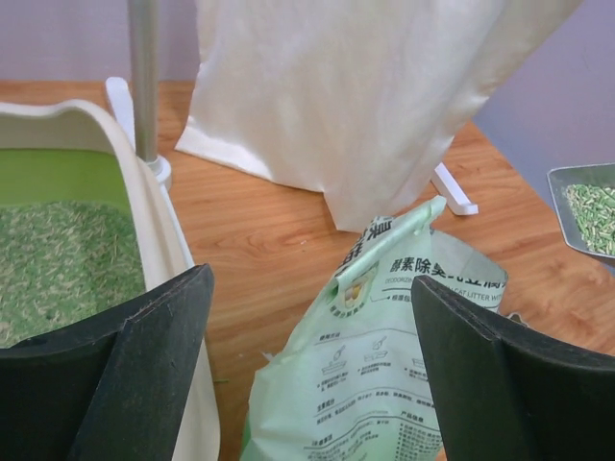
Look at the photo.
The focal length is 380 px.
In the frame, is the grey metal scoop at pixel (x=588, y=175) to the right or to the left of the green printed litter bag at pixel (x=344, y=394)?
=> right
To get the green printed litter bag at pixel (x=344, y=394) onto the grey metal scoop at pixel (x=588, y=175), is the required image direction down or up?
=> up
